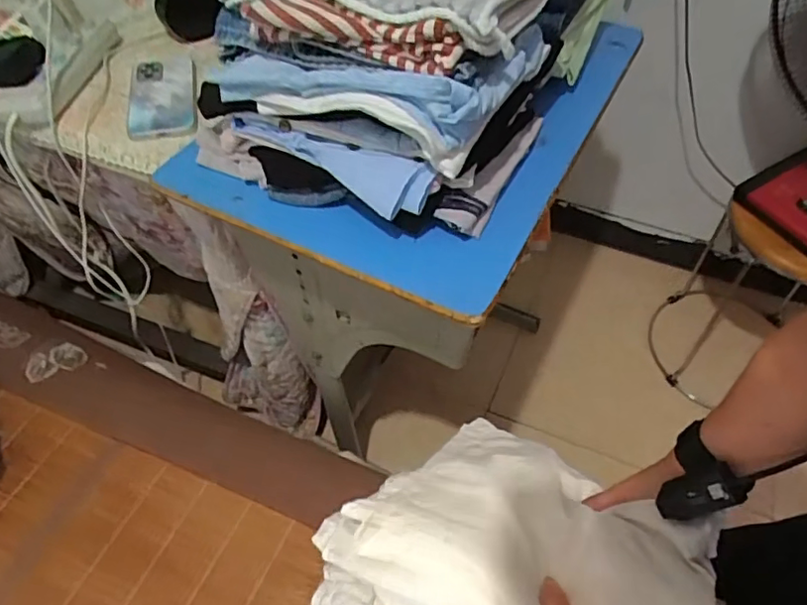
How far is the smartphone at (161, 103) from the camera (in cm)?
74.6
